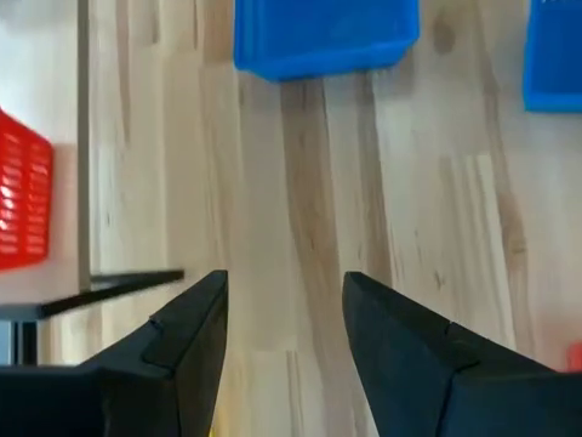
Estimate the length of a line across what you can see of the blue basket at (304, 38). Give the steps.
Actual size ≈ 15.4 cm
Opposite edges: (235, 40), (416, 40)
Apparent size = 416 - 235 = 181 px
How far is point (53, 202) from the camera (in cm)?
28.7
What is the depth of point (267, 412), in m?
0.373
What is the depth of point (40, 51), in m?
0.305
